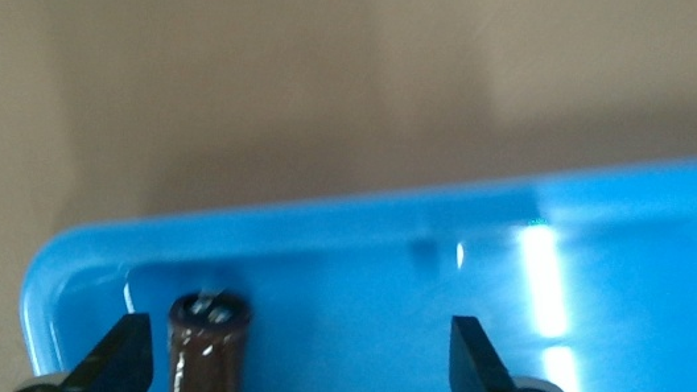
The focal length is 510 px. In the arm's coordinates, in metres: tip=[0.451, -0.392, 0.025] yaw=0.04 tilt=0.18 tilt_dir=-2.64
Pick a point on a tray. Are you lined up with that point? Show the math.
Tray: at (370, 265)
Where the gripper would land: (317, 304)
Gap right in the image ≈ 0.020 m
Gap up in the image ≈ 0.017 m
Image right, in the arm's axes = (cos(yaw), sin(yaw)) = (cos(0.04), sin(0.04)) = (0.999, 0.040)
Image up, in the arm's axes = (-sin(yaw), cos(yaw)) = (-0.040, 0.999)
Move = gap right * image right + gap up * image up = 0.020 * (0.999, 0.040) + 0.017 * (-0.040, 0.999) = (0.019, 0.018) m
Goal = tip + move = (0.451, -0.392) + (0.019, 0.018) = (0.470, -0.374) m
Length of the move = sqrt(0.019^2 + 0.018^2) = 0.026 m
Lined up (within 0.02 m)? 0.026 >= 0.02, so no
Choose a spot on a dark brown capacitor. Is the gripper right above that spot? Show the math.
Dark brown capacitor: at (207, 371)
Where the gripper would land: (317, 304)
Gap right in the image ≈ -0.037 m
Gap up in the image ≈ -0.018 m
Image right, in the arm's axes = (cos(yaw), sin(yaw)) = (cos(0.04), sin(0.04)) = (0.999, 0.040)
Image up, in the arm's axes = (-sin(yaw), cos(yaw)) = (-0.040, 0.999)
Move = gap right * image right + gap up * image up = -0.037 * (0.999, 0.040) + (-0.018) * (-0.040, 0.999) = (-0.036, -0.019) m
Goal = tip + move = (0.451, -0.392) + (-0.036, -0.019) = (0.415, -0.411) m
Length of the move = sqrt((-0.036)^2 + (-0.019)^2) = 0.041 m
Lined up (within 0.02 m)? 0.041 >= 0.02, so no
